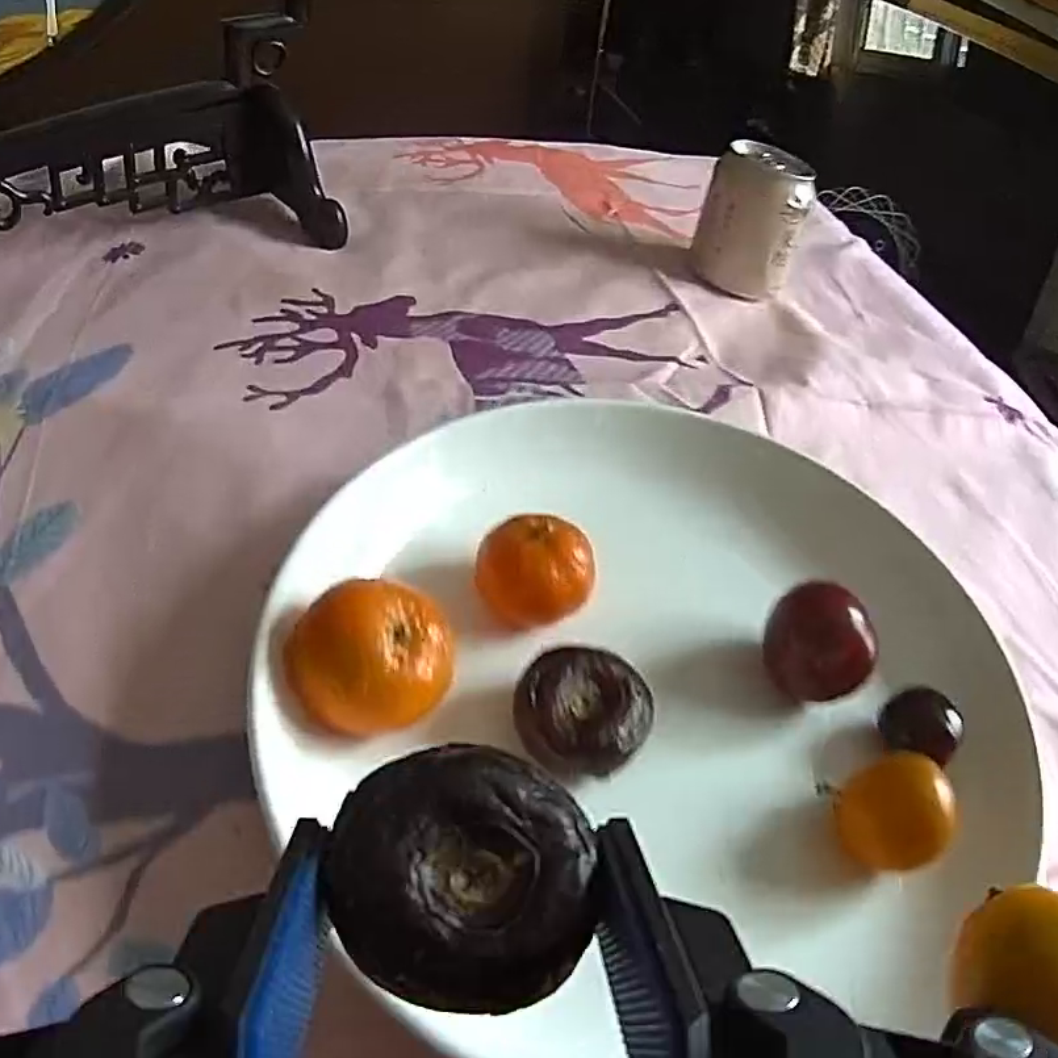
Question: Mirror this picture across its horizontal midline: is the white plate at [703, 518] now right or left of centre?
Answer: Right

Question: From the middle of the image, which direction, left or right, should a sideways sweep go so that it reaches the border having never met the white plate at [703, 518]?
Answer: Left

